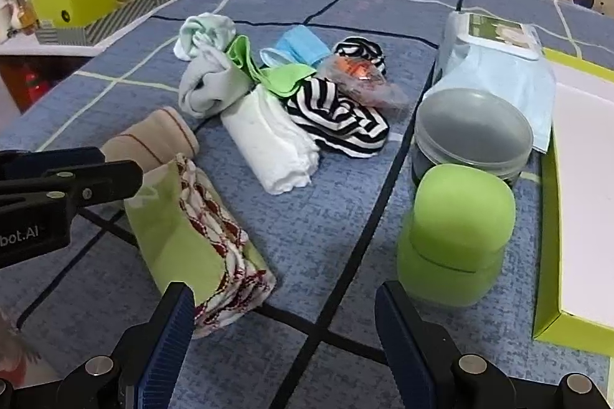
I'm about to grab the white cloth at column 278, row 150. How wide is it?
a. 0.07m
b. 0.04m
c. 0.02m
d. 0.12m
b. 0.04m
For this image, determine the depth of the black-white striped cloth at column 350, row 128.
a. 0.38m
b. 0.25m
c. 0.17m
b. 0.25m
depth of the beige sock
a. 1.22m
b. 0.56m
c. 0.12m
d. 0.26m
d. 0.26m
How long is the black-white striped cloth at column 350, row 128 from one end to the other?
a. 0.07m
b. 0.13m
a. 0.07m
What's the distance to the white cloth at column 278, row 150 from the camera position?
a. 0.25m
b. 0.39m
a. 0.25m
